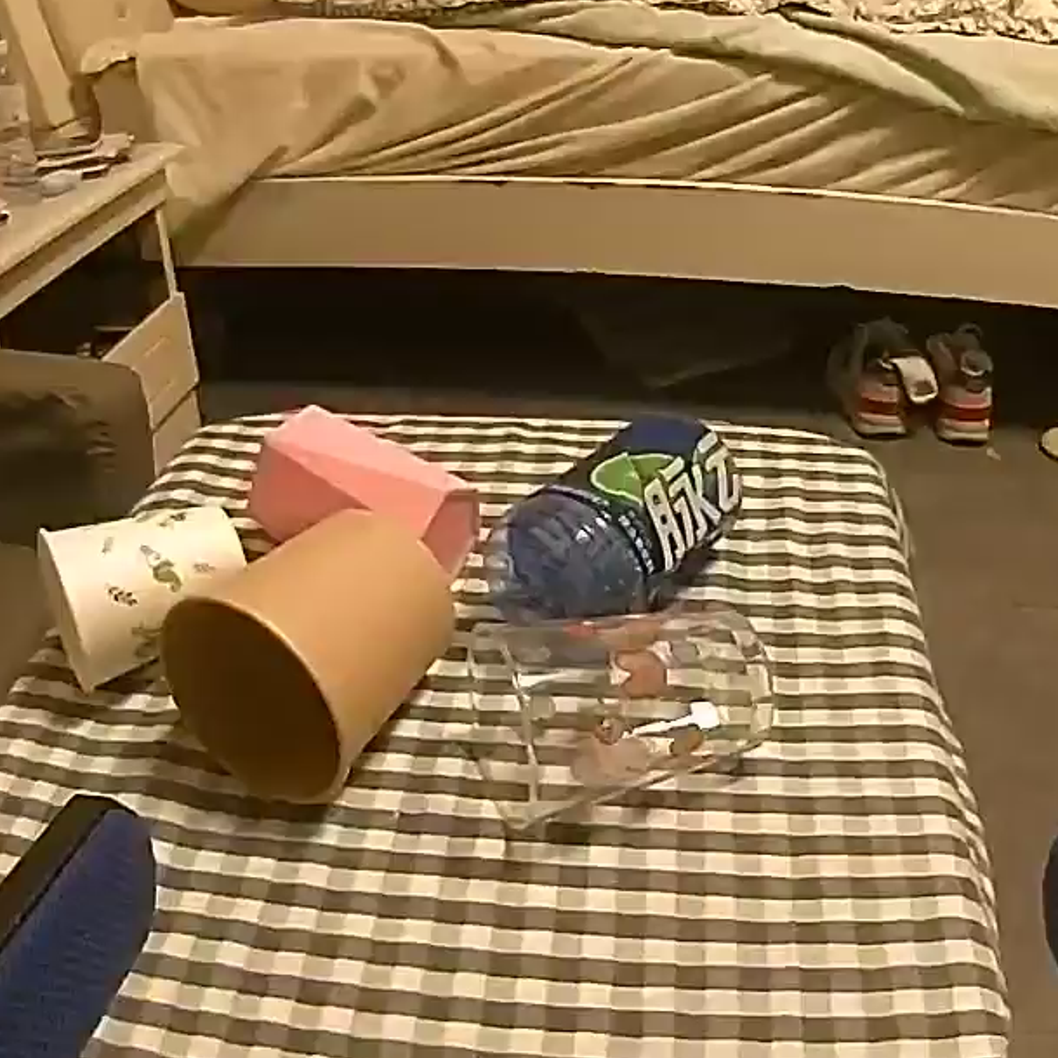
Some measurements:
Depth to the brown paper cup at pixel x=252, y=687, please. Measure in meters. About 0.388 m
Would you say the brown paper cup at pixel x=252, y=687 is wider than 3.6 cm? Yes
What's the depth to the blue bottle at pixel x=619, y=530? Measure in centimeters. About 42.7 cm
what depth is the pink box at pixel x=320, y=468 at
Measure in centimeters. About 46.9 cm
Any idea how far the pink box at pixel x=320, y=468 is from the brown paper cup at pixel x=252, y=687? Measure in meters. About 0.118 m
